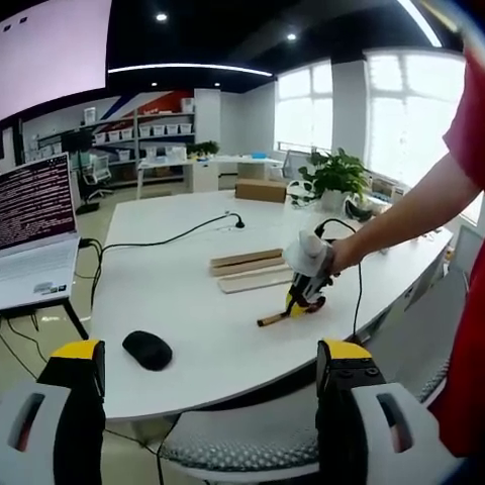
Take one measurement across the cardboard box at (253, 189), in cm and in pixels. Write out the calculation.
Real size ~ 28.9 cm
Edge pixels: (235, 187), (285, 193)
Size in pixels = sqrt((285 - 235)**2 + (193 - 187)**2) = 50 px
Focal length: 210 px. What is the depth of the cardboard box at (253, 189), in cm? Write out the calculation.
Depth = focal length * real size / size in pixels = 210 * 28.9 / 50 = 121.4 cm
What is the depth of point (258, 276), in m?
0.582
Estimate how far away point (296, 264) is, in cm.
35.0
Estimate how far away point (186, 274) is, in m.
0.590
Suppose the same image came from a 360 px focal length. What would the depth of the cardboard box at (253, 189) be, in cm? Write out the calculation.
Depth = focal length * real size / size in pixels = 360 * 28.9 / 50 = 208.1 cm
